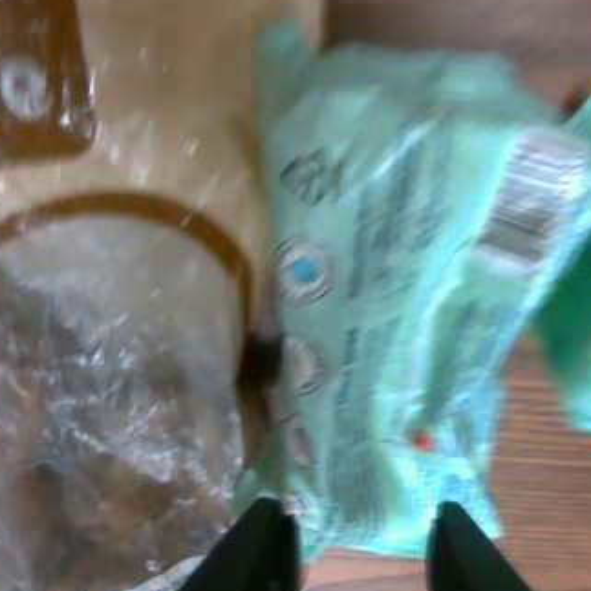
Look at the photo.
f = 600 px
Should the mint-green packet at column 445, row 189 go left or right if it is to be horizontally centred in this photo?
=> left
From the viewpoint of the camera, is the mint-green packet at column 445, row 189 to the right or left of the barcode at column 542, row 183?
=> left
